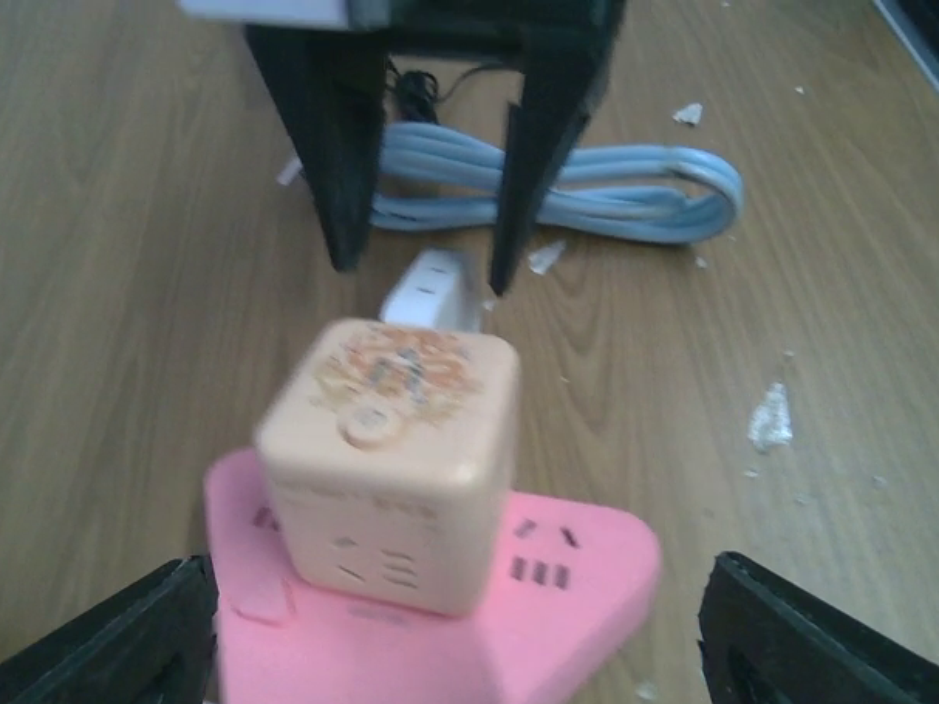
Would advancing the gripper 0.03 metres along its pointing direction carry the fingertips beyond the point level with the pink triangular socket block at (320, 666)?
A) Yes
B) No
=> B
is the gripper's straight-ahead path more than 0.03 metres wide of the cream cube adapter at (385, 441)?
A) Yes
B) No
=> B
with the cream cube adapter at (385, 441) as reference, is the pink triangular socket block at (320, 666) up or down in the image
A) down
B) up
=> A
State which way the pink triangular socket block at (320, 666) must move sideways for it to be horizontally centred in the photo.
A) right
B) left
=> A
